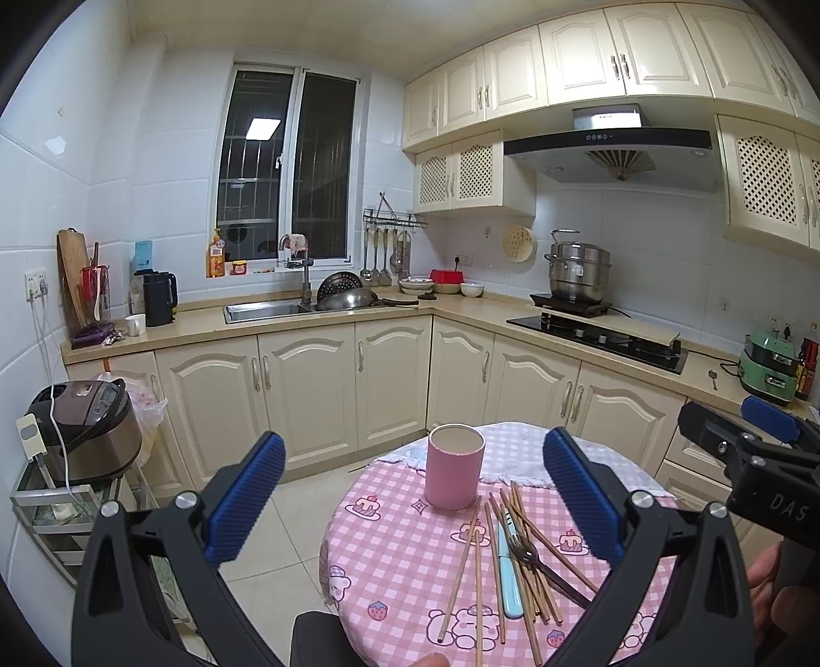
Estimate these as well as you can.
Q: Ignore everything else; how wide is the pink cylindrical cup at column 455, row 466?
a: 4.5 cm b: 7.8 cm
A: b
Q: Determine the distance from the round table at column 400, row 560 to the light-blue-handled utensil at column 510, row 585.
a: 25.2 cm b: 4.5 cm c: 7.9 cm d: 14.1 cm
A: d
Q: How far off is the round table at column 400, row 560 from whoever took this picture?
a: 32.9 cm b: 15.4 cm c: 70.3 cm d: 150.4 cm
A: a
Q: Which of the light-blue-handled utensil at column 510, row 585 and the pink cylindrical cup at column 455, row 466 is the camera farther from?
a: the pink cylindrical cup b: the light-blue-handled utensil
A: a
